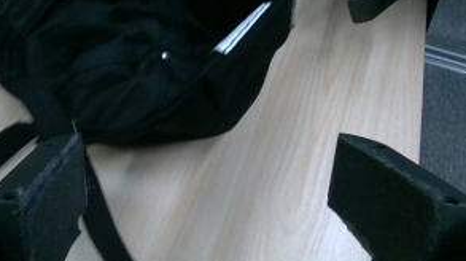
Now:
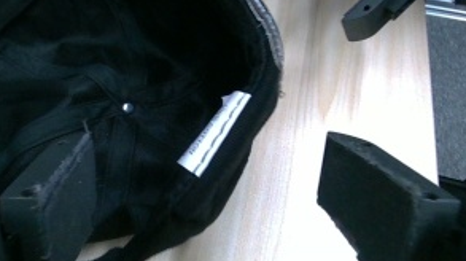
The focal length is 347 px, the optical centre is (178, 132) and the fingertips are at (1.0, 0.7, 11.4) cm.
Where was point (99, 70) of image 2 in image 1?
[147, 22]
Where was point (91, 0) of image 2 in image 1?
out of view
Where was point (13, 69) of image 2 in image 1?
[74, 19]
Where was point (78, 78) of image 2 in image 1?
[130, 25]
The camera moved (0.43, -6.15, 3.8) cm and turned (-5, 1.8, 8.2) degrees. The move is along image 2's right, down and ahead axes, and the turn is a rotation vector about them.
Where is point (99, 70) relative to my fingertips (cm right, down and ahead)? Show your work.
Match in image 1: (147, 22)
Lens distortion: small
With the camera's turn undone = (147, 22) rotated by (5, -1.8, -8.2) degrees = (117, -6)
Disparity in y = -6 - 70 = -76 px
Pixels from centre = -6 - 132 = -138 px
Depth = (focal length · move down - pixels from centre · move ahead) / disparity = (347 · (-6.15) - (-138) · 3.8) / (-76) = (-2134.05 - (-524.4)) / (-76) = -1609.65 / (-76) = 21.2 cm
Right of the camera = (x - centre x) · depth / focal length = (99 - 178) · 21.2 / 347 = -4.8 cm
Down from the camera = (y - centre y) · depth / focal length = (70 - 132) · 21.2 / 347 = -3.8 cm
Offset = (right, down, depth) - fingertips = (-4.8, -3.8, 21.2) - (1.0, 0.7, 11.4) = (-5.8, -4.5, 9.8) cm
Would the fingertips close on that exact spot? no
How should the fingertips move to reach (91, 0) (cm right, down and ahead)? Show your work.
Match in image 1: out of view, so can't triangulate
Depth by eye ≈ 20.2 cm
Right of the camera = (x - centre x) · depth / focal length = (91 - 178) · 20.2 / 347 = -5.1 cm
Down from the camera = (y - centre y) · depth / focal length = (0 - 132) · 20.2 / 347 = -7.7 cm
Offset = (right, down, depth) - fingertips = (-5.1, -7.7, 20.2) - (1.0, 0.7, 11.4) = (-6.1, -8.4, 8.8) cm
Would the fingertips close on that exact spot? no
